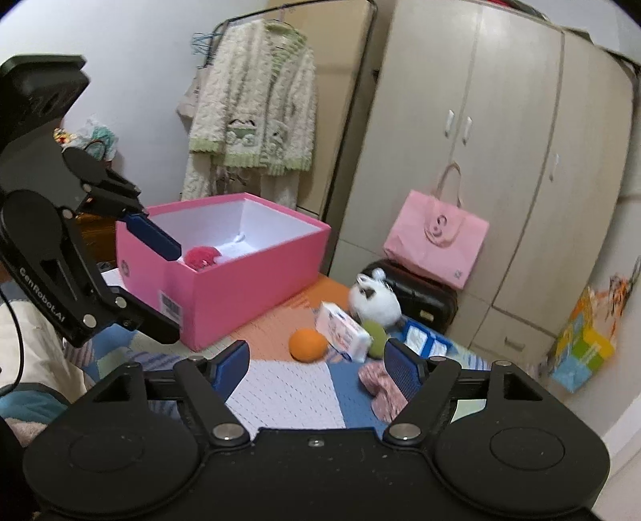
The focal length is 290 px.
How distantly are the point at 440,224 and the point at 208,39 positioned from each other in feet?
4.51

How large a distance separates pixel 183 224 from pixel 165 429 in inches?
18.88

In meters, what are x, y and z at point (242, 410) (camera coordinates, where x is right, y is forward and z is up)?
(-0.073, 0.274, -0.132)

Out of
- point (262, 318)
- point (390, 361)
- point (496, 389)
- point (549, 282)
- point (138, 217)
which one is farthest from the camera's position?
point (549, 282)

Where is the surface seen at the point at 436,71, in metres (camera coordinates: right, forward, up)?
(0.454, 0.858, 0.779)

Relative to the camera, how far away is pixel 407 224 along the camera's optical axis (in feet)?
3.31

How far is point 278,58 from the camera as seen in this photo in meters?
0.96

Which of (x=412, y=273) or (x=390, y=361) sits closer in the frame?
(x=390, y=361)

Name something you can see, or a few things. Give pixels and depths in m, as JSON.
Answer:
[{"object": "pink box", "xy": [248, 288], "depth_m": 0.367}]

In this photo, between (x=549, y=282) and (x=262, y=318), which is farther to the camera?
(x=549, y=282)

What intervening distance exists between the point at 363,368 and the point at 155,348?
246mm

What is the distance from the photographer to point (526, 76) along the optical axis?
685 millimetres

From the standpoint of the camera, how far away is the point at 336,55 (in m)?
1.11

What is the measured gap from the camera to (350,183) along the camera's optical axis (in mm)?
1298

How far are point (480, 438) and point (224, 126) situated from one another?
114.3 cm

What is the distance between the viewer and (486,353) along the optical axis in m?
1.09

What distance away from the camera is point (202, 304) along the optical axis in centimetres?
30.3

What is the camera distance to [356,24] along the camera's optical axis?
101.4cm
